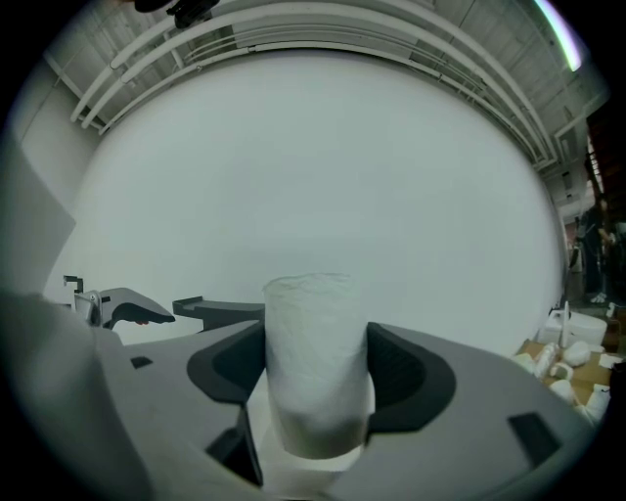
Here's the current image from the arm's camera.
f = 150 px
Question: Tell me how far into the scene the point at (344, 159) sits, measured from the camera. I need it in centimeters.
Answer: 31.2

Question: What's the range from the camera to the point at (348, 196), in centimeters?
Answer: 30.4

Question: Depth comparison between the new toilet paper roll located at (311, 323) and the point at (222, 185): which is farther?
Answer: point at (222, 185)

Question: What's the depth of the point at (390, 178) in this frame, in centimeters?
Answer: 30.5

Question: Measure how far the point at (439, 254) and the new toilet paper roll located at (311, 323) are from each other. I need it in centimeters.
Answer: 36.3

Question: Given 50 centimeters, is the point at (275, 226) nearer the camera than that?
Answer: yes

